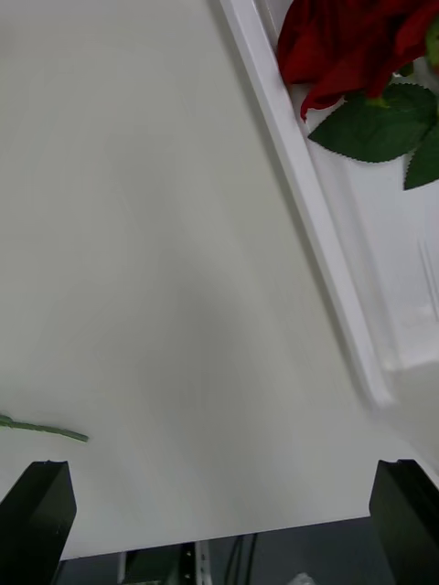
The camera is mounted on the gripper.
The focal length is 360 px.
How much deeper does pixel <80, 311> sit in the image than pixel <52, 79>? 81 mm
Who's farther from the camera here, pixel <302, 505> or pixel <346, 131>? Pixel <302, 505>
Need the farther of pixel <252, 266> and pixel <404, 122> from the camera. Pixel <252, 266>
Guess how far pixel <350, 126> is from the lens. 225 mm
